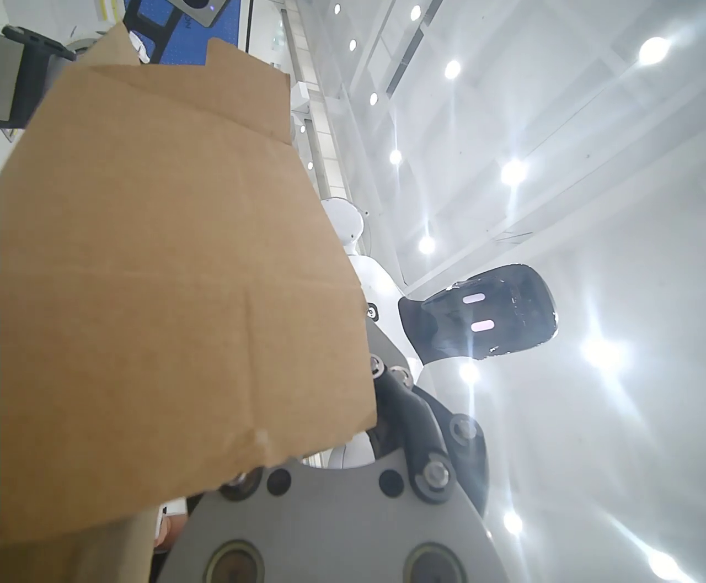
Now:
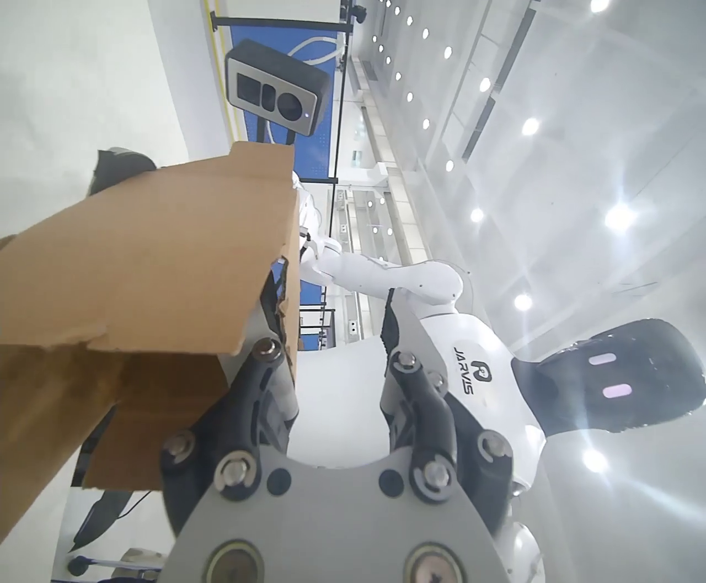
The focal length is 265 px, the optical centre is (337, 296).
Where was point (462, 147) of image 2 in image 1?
[387, 79]
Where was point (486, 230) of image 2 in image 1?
[403, 173]
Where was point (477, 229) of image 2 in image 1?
[395, 171]
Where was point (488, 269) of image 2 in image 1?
[401, 213]
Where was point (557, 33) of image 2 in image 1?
out of view
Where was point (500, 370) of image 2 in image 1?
[387, 309]
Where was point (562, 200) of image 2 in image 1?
[470, 150]
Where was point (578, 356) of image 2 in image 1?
[455, 296]
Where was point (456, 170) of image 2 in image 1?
[380, 105]
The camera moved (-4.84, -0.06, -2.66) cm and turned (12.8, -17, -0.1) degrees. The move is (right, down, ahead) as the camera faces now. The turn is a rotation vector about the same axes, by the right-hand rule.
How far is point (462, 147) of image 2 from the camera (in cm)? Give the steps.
Match in image 1: (387, 79)
Lens distortion: too large to triangulate
Depth by eye ≈ 530.3 cm
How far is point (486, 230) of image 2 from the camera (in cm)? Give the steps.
Match in image 1: (403, 173)
Lens distortion: small
Without the rotation = (403, 173) rotated by (-12.8, 17, 0.1) degrees = (487, 229)
Disparity in x = 487 - 486 = 1 px, too small to triangulate
Depth by eye ≈ 492.7 cm
